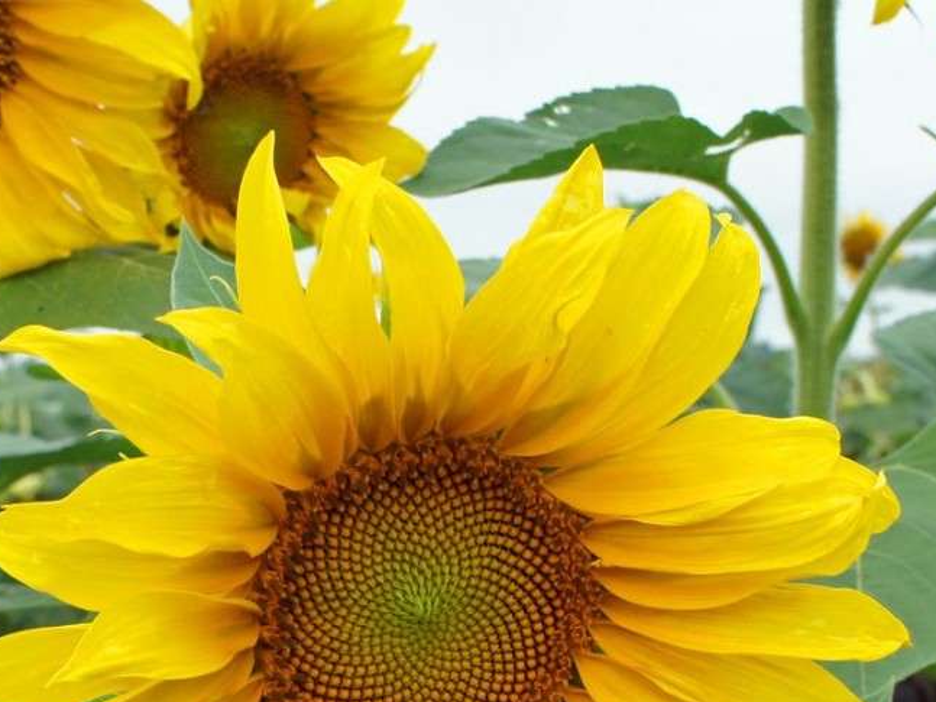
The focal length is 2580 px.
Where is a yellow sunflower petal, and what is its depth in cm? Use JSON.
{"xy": [780, 624], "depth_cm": 60.2}
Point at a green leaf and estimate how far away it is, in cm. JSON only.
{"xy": [603, 126], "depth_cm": 83.4}
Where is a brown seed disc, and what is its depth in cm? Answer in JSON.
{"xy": [421, 608], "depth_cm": 64.0}
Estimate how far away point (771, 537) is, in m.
0.594
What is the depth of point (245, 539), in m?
0.598
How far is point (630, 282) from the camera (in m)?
0.580
